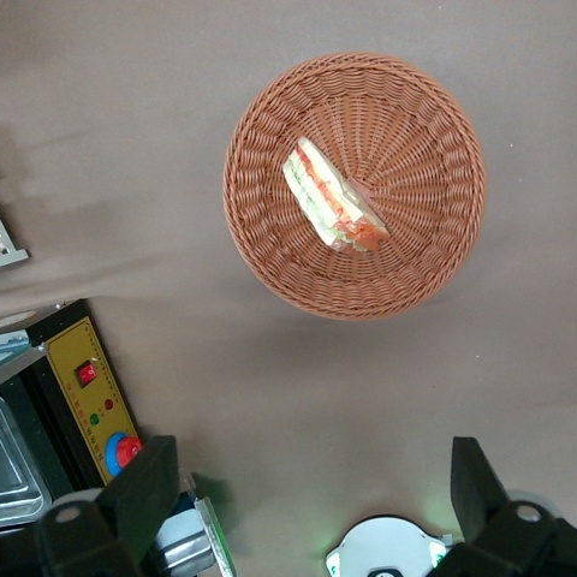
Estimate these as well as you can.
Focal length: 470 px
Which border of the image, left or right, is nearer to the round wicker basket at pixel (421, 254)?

right

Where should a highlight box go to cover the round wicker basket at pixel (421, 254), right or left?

right

